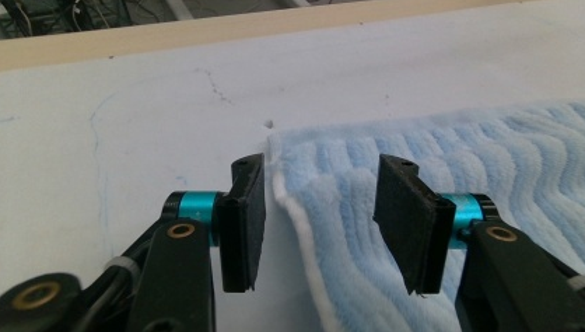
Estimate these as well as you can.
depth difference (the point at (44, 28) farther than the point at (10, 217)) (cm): 96
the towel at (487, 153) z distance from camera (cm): 17
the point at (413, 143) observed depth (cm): 18
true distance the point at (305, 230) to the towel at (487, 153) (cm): 12
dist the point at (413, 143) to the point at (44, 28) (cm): 143
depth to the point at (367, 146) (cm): 17
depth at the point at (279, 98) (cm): 19
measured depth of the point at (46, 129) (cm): 16
